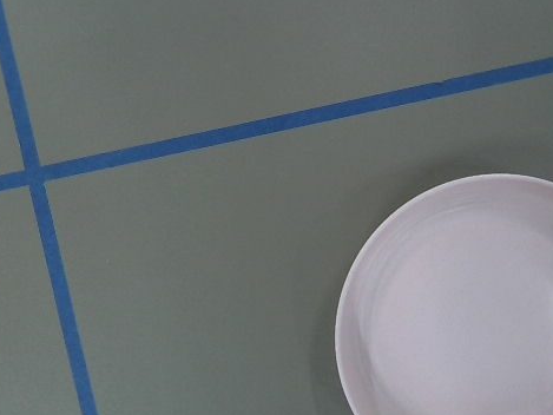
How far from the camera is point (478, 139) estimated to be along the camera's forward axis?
0.349 metres

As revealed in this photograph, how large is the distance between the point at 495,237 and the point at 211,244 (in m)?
0.183

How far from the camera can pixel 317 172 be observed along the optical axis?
1.164 feet

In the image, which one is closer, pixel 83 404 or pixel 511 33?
pixel 511 33

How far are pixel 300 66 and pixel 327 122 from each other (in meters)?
0.040

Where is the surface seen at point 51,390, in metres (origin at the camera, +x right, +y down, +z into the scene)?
(-0.148, 0.120, 0.372)

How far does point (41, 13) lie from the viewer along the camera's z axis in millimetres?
354

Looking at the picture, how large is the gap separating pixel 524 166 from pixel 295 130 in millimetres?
151

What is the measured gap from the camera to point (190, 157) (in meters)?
0.357

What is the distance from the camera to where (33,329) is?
0.370m

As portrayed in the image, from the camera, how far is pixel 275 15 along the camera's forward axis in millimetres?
348

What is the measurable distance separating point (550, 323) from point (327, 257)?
150mm

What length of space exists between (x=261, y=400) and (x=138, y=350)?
0.286ft

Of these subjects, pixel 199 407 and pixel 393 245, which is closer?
pixel 393 245

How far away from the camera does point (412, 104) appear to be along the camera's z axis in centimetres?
34.9

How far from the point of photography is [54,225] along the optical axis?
0.364m

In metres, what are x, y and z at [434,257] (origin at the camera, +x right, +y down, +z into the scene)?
(0.101, 0.032, 0.348)

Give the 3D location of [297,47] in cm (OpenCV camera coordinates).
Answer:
(1.4, -10.3, 34.9)

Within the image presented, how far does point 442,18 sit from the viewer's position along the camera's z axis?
34.4cm

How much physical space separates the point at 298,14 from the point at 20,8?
17.9 centimetres
